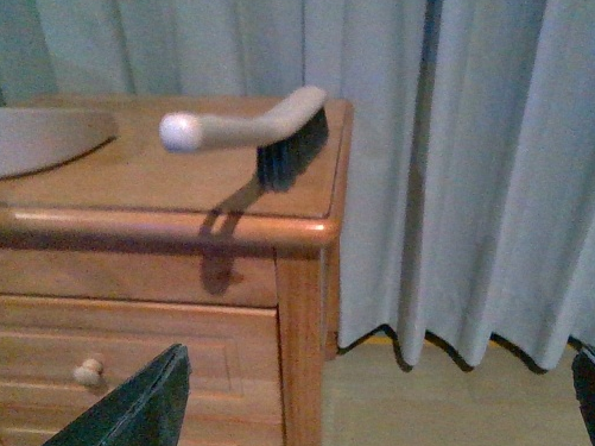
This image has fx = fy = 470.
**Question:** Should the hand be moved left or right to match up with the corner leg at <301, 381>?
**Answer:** left

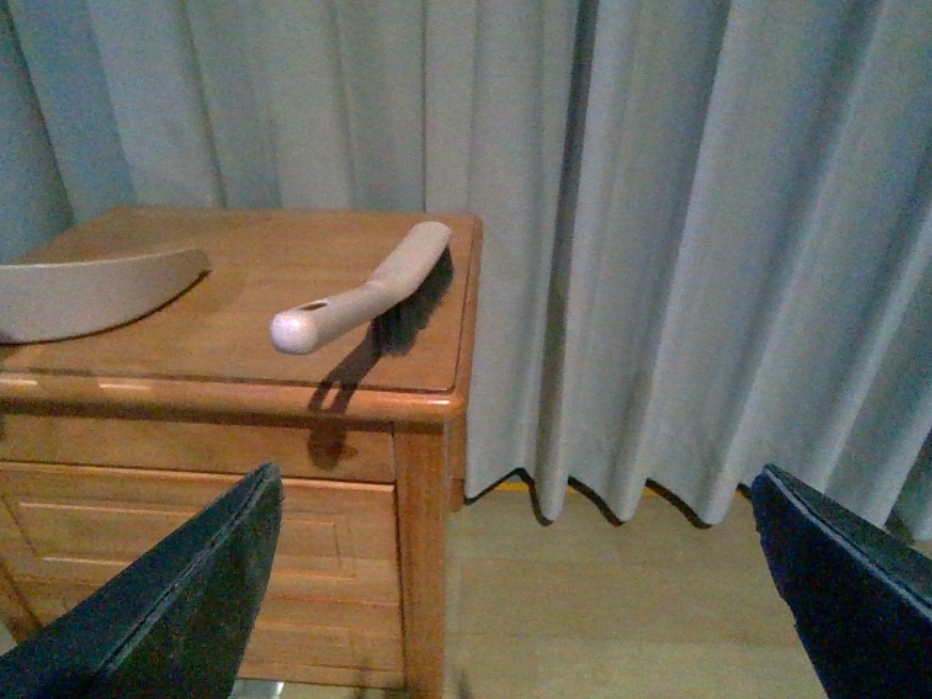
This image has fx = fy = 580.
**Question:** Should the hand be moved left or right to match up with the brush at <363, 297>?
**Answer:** left

